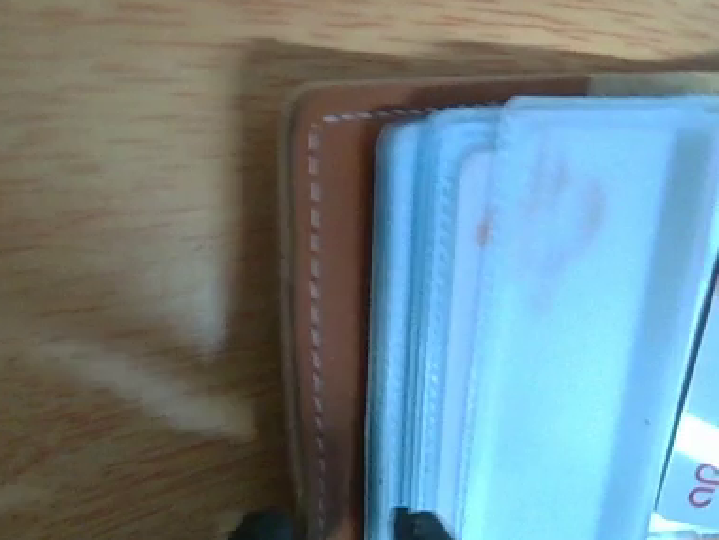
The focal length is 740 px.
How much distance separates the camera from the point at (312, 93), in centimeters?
Approximately 8.6 centimeters.

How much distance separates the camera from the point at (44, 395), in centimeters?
Approximately 8.0 centimeters.

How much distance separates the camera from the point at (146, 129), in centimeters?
Approximately 7.9 centimeters.

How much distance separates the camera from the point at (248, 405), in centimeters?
Approximately 9.7 centimeters.

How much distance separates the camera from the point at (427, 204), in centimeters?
Approximately 9.1 centimeters.

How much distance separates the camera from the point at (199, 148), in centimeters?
Approximately 8.4 centimeters.

